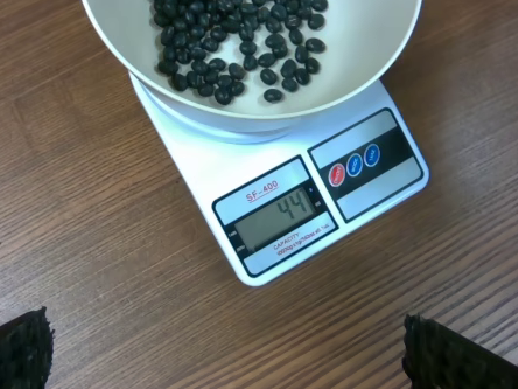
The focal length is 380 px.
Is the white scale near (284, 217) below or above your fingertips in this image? In the image, the white scale near (284, 217) is above the fingertips.
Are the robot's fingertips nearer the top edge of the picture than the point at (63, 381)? Yes.
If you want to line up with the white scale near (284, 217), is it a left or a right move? Pretty sure it's right.
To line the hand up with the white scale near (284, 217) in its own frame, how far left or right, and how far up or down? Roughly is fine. Move the gripper 3 centimeters to the right and 5 centimeters down.
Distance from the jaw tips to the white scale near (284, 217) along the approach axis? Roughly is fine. The white scale near (284, 217): 15 centimeters.
